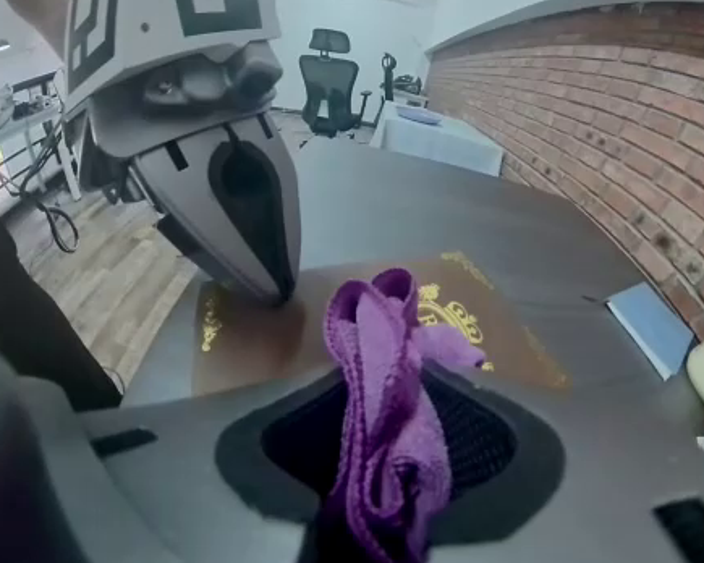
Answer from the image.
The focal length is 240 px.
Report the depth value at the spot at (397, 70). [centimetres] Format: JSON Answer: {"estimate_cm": 277.7}
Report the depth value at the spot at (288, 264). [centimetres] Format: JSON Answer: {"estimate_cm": 14.9}
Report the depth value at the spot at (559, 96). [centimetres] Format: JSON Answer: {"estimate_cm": 55.2}
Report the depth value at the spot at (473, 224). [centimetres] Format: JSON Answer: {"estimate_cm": 35.3}
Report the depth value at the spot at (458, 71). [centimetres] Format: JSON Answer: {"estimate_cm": 157.1}
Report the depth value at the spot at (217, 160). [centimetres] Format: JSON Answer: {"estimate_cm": 10.7}
